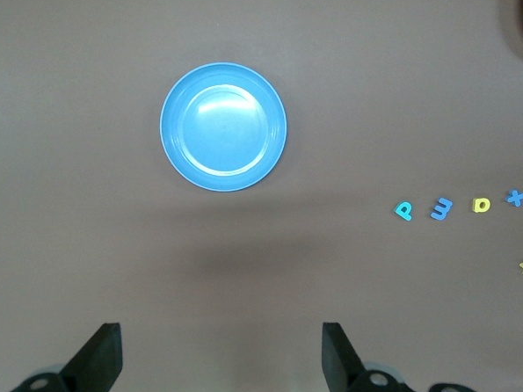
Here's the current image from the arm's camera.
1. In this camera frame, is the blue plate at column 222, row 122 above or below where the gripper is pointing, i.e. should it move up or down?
up
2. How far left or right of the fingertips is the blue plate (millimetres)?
25 left
